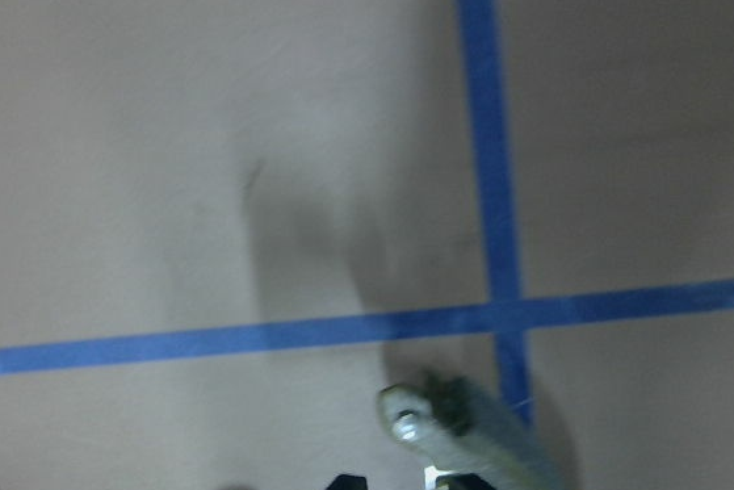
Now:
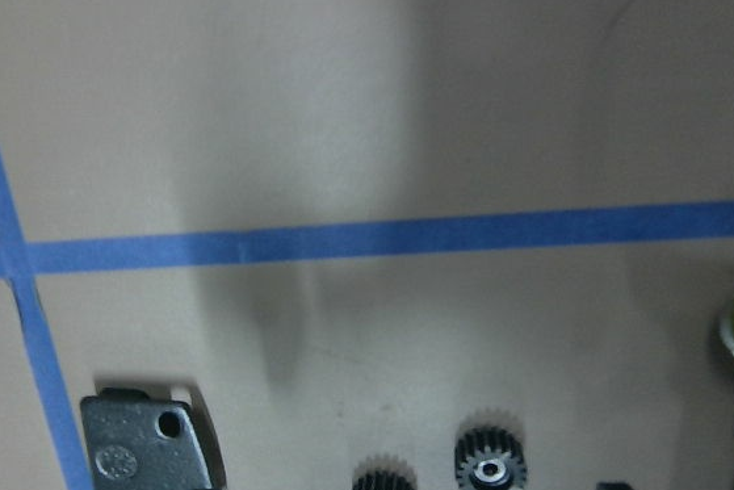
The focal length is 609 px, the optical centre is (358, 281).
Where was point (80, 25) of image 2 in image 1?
out of view
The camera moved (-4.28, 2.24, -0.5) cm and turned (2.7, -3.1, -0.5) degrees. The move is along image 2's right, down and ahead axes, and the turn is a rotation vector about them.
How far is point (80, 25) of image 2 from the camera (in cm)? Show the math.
In image 1: out of view, so can't triangulate
Estimated depth ≈ 17.8 cm
